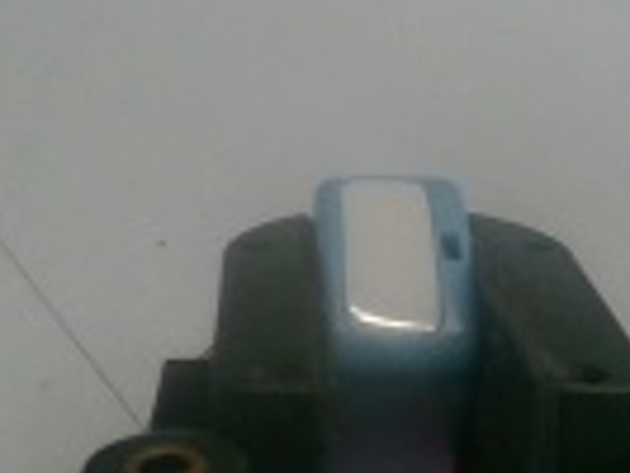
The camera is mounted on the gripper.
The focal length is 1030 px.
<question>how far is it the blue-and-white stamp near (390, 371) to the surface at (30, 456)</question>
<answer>It comes to 83mm.</answer>
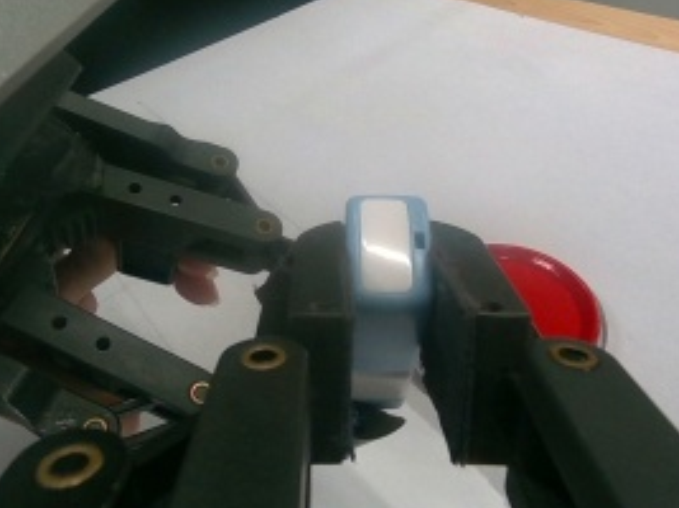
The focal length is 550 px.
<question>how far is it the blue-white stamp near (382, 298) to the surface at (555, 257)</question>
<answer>It comes to 199mm.</answer>
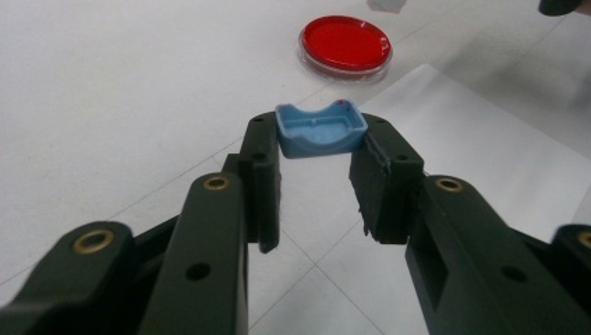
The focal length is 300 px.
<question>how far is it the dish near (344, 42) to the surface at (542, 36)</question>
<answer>It comes to 235mm.</answer>
